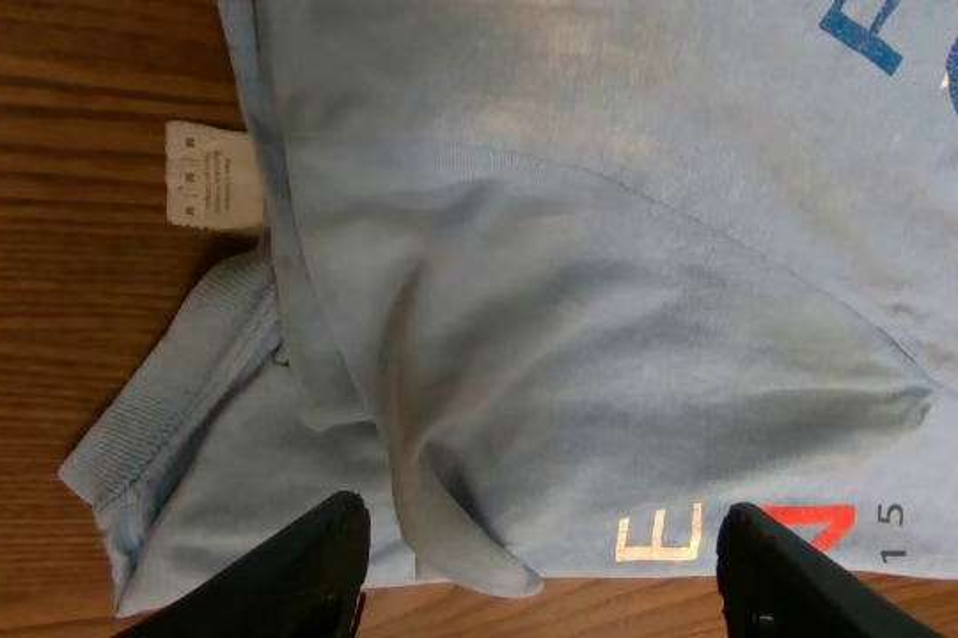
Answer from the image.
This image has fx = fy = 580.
(1) Does the TCP fall short of the collar at (148, 435) after 9 centimeters along its heading? Return a boolean.
Solution: false
(2) How much do the fingers need to go left or right to get in line with the collar at (148, 435), in cm? Number only. Count right as positive.
Solution: -11.6
